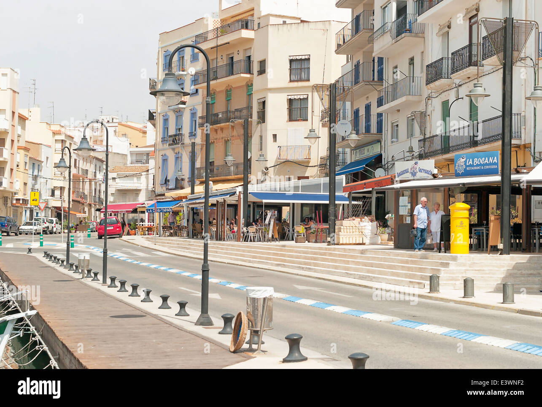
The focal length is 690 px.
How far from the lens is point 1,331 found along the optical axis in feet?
34.8

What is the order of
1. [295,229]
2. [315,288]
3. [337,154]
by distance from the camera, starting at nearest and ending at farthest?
[315,288], [295,229], [337,154]

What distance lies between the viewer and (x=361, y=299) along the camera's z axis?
17.7 m

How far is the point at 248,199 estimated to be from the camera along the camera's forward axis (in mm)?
36906

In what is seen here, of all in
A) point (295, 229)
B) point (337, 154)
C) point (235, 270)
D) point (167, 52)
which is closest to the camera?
point (235, 270)

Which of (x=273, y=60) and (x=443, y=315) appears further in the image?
(x=273, y=60)

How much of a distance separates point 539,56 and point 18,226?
60.2 metres

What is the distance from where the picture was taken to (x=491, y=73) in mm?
29472

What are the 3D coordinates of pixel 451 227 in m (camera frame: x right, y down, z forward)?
(5.35, 0.71, 20.50)

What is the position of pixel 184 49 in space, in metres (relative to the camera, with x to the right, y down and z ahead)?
(-8.20, -14.62, 65.50)

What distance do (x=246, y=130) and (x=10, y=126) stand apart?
149 feet

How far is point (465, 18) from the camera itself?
31.9m

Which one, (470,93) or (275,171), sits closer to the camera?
(470,93)

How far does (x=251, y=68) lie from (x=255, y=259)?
29502mm

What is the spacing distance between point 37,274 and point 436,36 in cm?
2238

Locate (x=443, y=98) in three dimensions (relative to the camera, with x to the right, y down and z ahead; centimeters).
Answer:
(842, -515, 3378)

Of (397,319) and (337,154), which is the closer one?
(397,319)

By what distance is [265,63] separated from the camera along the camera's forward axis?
174 feet

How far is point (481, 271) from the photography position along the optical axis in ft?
63.0

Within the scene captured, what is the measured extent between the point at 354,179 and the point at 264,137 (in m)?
11.0

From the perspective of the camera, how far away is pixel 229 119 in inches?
2270

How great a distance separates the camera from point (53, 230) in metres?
74.9
